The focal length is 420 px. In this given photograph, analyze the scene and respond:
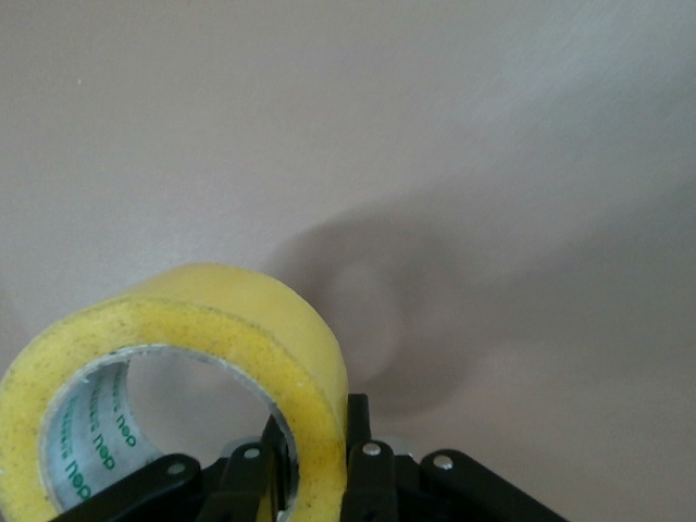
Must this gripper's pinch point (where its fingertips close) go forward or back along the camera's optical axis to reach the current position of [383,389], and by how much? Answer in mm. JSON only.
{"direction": "forward", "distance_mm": 83}

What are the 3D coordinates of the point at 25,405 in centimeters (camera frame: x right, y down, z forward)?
(-9.0, 3.9, 11.5)

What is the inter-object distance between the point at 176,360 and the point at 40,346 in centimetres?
16.2

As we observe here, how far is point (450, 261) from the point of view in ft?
0.750

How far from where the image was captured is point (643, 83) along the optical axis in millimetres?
200

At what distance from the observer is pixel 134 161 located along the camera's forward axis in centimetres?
25.1

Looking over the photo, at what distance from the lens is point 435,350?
0.238 meters

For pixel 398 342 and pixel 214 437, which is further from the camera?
pixel 214 437

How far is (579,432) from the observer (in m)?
0.231

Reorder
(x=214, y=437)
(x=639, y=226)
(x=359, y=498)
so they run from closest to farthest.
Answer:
(x=359, y=498)
(x=639, y=226)
(x=214, y=437)

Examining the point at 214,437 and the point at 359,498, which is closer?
the point at 359,498

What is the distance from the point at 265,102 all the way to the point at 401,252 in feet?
0.368

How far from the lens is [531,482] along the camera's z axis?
9.44 inches

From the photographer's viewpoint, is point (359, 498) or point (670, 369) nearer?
point (359, 498)

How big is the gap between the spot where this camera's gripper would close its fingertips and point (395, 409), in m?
0.095

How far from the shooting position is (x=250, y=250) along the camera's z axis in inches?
9.74

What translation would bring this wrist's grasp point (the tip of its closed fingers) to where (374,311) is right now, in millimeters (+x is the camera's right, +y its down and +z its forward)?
(25, -32, 76)

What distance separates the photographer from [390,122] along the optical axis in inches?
8.77

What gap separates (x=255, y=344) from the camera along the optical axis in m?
0.111

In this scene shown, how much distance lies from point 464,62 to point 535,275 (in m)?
0.116

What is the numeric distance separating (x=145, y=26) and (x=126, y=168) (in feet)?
0.265

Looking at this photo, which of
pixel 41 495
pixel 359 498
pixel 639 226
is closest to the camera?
pixel 359 498

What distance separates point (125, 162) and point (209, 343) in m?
0.191

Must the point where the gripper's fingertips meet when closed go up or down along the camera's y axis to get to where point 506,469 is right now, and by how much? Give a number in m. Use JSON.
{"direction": "down", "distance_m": 0.059}

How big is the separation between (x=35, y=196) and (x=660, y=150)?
0.359 metres

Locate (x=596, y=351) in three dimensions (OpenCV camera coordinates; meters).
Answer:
(0.132, 0.048, 0.223)

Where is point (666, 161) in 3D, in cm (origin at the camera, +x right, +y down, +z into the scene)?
(15.4, -5.0, 20.4)
